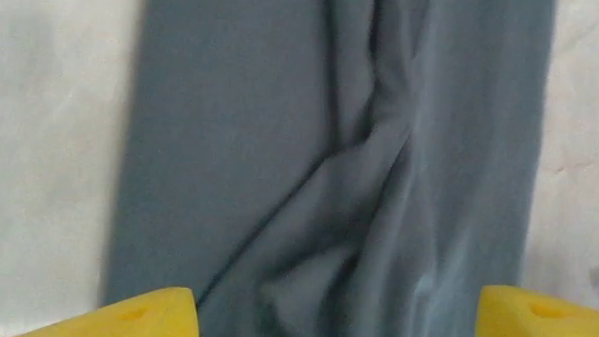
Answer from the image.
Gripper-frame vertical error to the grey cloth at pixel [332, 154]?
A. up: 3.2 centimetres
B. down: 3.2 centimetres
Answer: B.
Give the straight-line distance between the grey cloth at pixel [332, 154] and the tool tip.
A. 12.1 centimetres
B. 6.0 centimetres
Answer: A.
